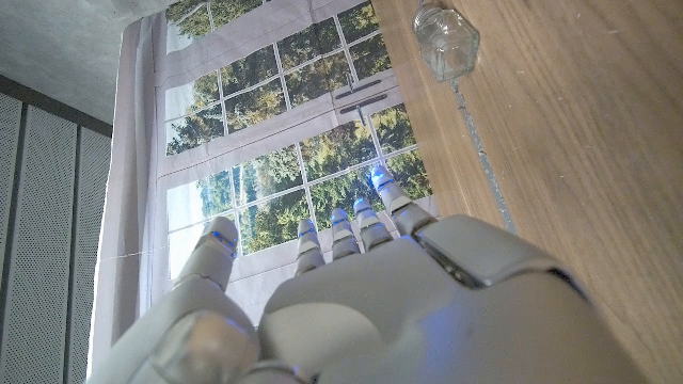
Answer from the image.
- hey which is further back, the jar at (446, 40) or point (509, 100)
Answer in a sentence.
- Measured from the camera, the farther of the jar at (446, 40) and point (509, 100) is the jar at (446, 40).
